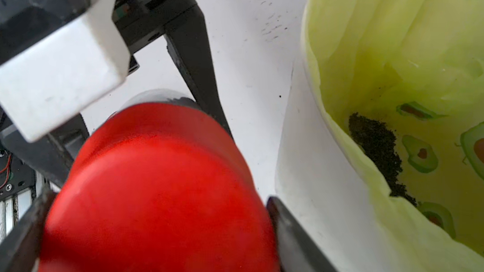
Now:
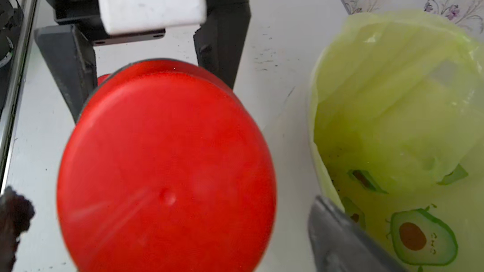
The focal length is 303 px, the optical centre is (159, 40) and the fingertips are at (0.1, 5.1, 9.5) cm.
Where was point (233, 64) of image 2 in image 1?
[209, 75]
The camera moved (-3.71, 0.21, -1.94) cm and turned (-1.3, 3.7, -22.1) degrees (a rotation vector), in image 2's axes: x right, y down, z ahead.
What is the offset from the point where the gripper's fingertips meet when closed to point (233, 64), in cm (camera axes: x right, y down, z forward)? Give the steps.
In image 1: (209, 75)
Lens distortion: small
Without the rotation = (209, 75) rotated by (1.3, -3.7, 22.1) degrees = (174, 80)
Parallax in x = 174 - 233 = -59 px
Pixels from centre = 174 - 159 = 15 px
Depth = (focal length · move right - pixels from centre · move ahead) / parallax = (303 · (-3.71) - 15 · (-1.94)) / (-59) = (-1124.13 - (-29.1)) / (-59) = -1095.03 / (-59) = 18.6 cm
Right of the camera = (x - centre x) · depth / focal length = (233 - 159) · 18.6 / 303 = 4.5 cm
Down from the camera = (y - centre y) · depth / focal length = (64 - 40) · 18.6 / 303 = 1.5 cm
Offset = (right, down, depth) - fingertips = (4.5, 1.5, 18.6) - (0.1, 5.1, 9.5) = (4.4, -3.6, 9.1) cm
Between the fingers? no
